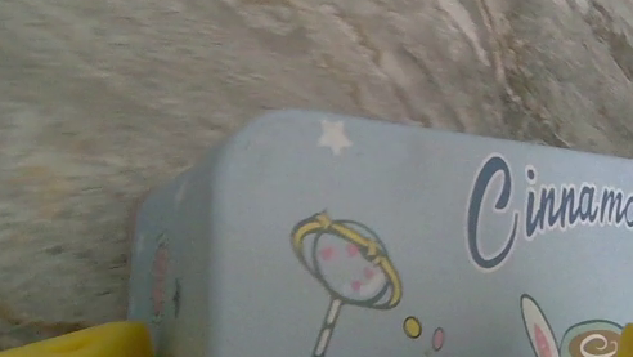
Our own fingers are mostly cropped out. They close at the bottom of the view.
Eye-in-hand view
Query: Looking at the gripper, is the tin at (x=448, y=279) off to its left or its right?
Result: right
Query: I need the approach-axis distance from the fingertips to the tin at (x=448, y=279). Measure in centimeters.
Result: 0.6 centimeters
